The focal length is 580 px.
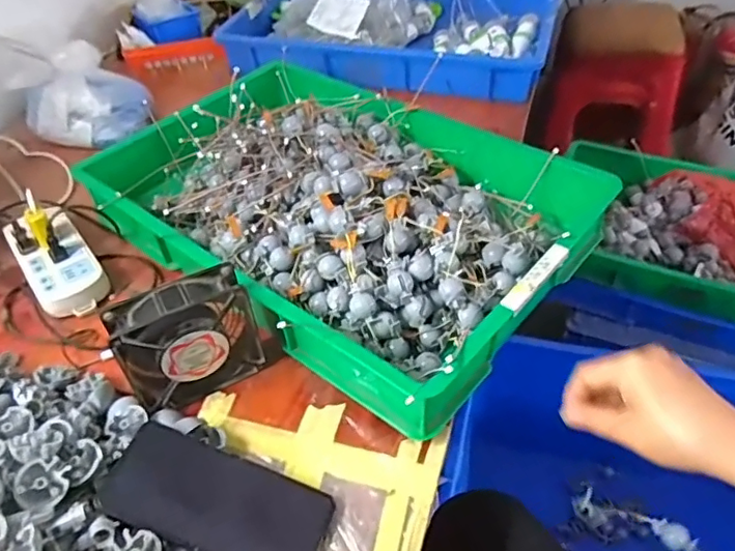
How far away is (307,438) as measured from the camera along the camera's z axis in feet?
1.729

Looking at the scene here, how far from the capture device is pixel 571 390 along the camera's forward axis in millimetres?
451

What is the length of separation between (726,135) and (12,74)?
200.4 cm

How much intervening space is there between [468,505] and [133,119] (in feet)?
2.615

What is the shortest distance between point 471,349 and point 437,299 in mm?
99

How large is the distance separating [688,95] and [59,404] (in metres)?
2.464

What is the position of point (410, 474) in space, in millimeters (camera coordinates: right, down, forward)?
(36, 170, 495)

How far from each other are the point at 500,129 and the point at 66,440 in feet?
2.669

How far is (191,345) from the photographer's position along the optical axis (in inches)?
20.21

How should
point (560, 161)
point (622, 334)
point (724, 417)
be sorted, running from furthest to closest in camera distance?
point (622, 334) → point (560, 161) → point (724, 417)

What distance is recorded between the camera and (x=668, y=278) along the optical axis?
1.043m

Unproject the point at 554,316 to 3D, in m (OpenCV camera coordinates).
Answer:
(0.375, 0.082, 1.173)

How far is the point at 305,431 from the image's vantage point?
53.3 cm

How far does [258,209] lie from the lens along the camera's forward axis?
2.124 ft

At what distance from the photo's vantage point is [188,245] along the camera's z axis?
621 millimetres

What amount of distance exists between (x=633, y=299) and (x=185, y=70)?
3.234ft

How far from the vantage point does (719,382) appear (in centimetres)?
110.1

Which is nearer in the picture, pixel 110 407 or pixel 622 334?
pixel 110 407

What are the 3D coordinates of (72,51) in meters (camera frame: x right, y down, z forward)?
(-0.493, -0.374, 0.955)

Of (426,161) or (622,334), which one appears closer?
(426,161)

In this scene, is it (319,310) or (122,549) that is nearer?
(122,549)

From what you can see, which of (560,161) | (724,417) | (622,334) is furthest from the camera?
(622,334)

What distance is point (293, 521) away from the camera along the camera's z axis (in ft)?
1.485
